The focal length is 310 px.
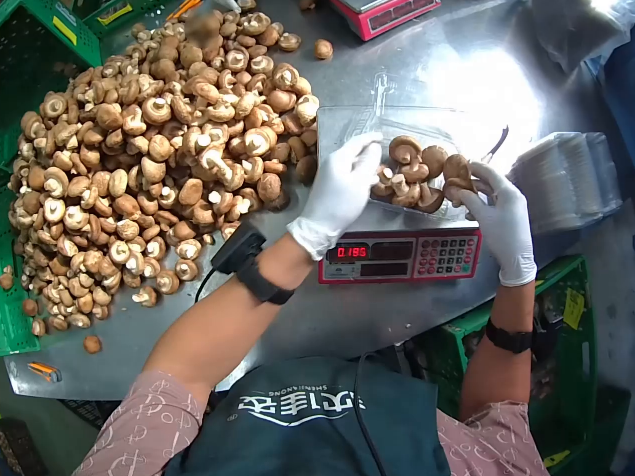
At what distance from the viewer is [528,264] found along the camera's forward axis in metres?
0.308

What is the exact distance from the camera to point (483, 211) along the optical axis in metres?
0.346

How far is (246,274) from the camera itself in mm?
317

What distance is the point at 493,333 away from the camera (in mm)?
352

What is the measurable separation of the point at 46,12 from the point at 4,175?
55.2 centimetres

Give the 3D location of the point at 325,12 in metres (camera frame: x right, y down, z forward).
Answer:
(0.039, -0.588, 0.648)

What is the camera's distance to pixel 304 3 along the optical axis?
618mm

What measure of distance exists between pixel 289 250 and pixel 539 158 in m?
0.481

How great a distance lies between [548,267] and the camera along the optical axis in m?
0.551

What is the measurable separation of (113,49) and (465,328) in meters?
1.197

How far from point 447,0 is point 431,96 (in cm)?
41.4

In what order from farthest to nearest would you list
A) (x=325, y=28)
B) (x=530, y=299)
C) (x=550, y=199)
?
(x=325, y=28) → (x=550, y=199) → (x=530, y=299)

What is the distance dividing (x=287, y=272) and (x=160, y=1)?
94.6 centimetres

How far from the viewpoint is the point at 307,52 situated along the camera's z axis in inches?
25.24

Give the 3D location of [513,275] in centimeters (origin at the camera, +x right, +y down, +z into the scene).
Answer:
(23.6, 5.0, 31.3)

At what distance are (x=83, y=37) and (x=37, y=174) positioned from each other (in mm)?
545

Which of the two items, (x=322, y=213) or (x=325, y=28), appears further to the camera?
(x=325, y=28)

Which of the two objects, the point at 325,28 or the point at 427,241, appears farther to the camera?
the point at 325,28

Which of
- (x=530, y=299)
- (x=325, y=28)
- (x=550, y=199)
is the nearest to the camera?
(x=530, y=299)

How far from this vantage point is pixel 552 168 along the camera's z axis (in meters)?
0.415

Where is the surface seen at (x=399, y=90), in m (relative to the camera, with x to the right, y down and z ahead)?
(0.188, -0.320, 0.607)

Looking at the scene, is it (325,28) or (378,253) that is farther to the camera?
(325,28)

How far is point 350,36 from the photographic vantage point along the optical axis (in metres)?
0.643
